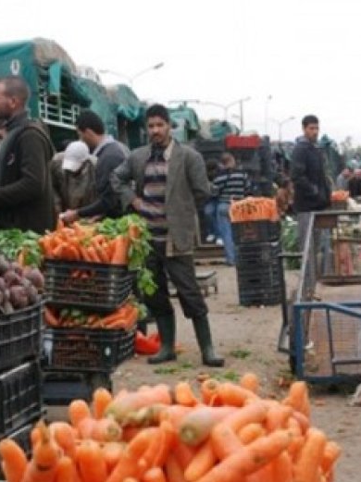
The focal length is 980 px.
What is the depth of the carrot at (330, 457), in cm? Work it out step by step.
Opposite edges: (332, 441), (327, 471)
Real size ≈ 8.6 cm
Size in the image = √((332 - 327)² + (471 - 441)²) = 30 px
Distance = focal length × real size / size in the image = 980 × 8.6 / 30 = 280.9 cm
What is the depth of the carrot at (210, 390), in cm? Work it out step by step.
Opposite edges: (210, 378), (208, 405)
Real size ≈ 8.4 cm
Size in the image = √((210 - 208)² + (405 - 378)²) = 27 px
Distance = focal length × real size / size in the image = 980 × 8.4 / 27 = 304.9 cm
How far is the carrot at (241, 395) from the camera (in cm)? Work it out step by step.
Opposite edges: (218, 392), (259, 396)
Real size ≈ 11.9 cm
Size in the image = √((259 - 218)² + (396 - 392)²) = 41 px
Distance = focal length × real size / size in the image = 980 × 11.9 / 41 = 284.4 cm
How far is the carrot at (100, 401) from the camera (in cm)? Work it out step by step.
Opposite edges: (108, 390), (95, 417)
Real size ≈ 9.0 cm
Size in the image = √((108 - 95)² + (417 - 390)²) = 30 px
Distance = focal length × real size / size in the image = 980 × 9.0 / 30 = 294.0 cm
